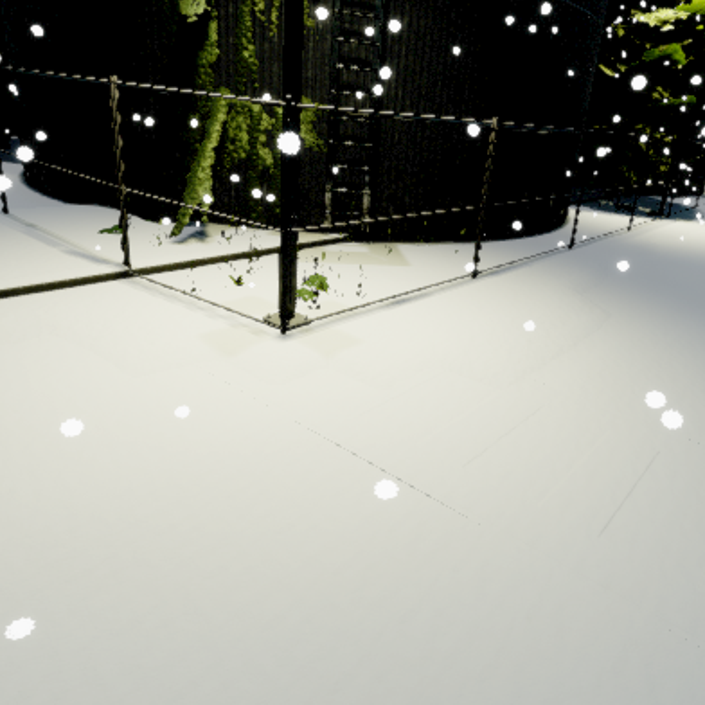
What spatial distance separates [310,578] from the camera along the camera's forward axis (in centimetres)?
442

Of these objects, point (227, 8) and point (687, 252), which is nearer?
point (227, 8)

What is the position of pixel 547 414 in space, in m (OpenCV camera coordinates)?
(2.39, 0.74, 6.76)

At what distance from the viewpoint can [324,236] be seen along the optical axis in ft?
43.3

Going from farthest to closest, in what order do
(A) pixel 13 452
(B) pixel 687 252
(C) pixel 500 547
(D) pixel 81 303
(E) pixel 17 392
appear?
(B) pixel 687 252
(D) pixel 81 303
(E) pixel 17 392
(A) pixel 13 452
(C) pixel 500 547

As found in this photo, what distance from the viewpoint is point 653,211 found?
2129 centimetres

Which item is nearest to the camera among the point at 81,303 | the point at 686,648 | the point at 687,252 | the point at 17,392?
the point at 686,648

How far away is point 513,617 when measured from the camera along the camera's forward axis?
4.10 metres

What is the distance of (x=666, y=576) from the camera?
4.45 metres

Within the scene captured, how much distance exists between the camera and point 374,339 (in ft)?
27.3

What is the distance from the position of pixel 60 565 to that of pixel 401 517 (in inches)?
99.7

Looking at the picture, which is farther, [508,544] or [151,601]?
[508,544]

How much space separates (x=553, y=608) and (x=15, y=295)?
332 inches

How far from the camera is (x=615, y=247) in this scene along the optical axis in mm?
15516

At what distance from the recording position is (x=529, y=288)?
11.1 meters

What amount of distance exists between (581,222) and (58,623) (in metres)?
18.9

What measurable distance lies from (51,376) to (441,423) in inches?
176

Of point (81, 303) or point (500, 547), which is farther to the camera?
point (81, 303)

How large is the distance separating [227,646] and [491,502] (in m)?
2.49

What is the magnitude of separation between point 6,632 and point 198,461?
2.15 m

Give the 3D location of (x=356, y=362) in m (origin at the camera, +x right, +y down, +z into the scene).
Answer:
(0.11, 0.11, 7.65)

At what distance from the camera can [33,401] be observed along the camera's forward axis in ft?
21.7

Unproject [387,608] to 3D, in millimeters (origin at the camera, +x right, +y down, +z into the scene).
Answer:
(278, 1784, 4167)
